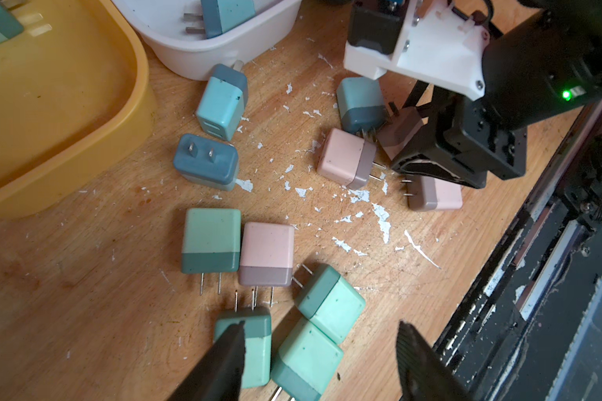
EE-frame vertical error the yellow tray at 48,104 - 5 cm up
fingertip approach distance the teal plug at 330,303 - 9 cm
the yellow tray along-axis offset from the gripper tips - 15 cm
side offset from the jaws to the yellow tray - 21 cm left
the teal plug at 330,303 lateral offset from the fingertips - 1 cm right
